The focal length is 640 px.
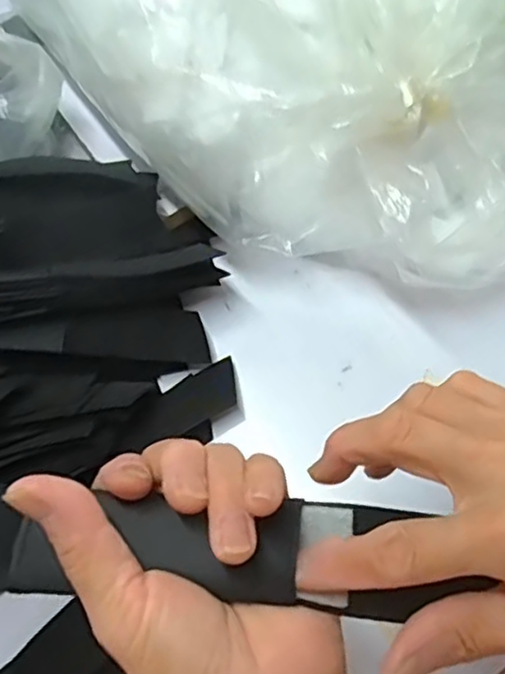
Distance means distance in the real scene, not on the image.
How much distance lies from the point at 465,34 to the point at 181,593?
0.360 meters

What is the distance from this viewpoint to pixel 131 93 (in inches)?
15.99

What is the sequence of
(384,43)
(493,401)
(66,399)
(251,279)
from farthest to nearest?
1. (251,279)
2. (66,399)
3. (384,43)
4. (493,401)

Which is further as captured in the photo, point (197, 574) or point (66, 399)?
point (66, 399)

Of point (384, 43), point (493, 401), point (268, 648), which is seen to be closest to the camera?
point (268, 648)

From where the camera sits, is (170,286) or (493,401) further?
(170,286)

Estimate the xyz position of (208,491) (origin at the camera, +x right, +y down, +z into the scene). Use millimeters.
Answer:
(-15, 53, 236)

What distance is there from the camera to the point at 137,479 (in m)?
0.245

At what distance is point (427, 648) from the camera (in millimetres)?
216

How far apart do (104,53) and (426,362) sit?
294 mm

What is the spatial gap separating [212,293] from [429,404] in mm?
255

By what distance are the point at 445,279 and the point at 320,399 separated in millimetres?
113

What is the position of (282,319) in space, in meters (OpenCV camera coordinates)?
(0.021, -0.013, 0.450)

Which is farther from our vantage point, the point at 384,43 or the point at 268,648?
the point at 384,43

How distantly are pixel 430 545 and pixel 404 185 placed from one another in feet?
0.756

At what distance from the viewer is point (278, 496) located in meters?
0.226

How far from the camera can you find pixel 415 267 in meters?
0.382

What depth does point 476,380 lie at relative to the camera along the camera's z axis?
0.267 metres

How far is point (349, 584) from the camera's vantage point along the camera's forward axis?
225 millimetres

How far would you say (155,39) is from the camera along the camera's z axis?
0.380 m

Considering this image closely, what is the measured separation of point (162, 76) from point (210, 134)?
45 millimetres

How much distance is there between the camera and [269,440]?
1.373 feet

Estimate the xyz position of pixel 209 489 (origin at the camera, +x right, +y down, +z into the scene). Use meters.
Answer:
(-0.014, 0.053, 0.237)
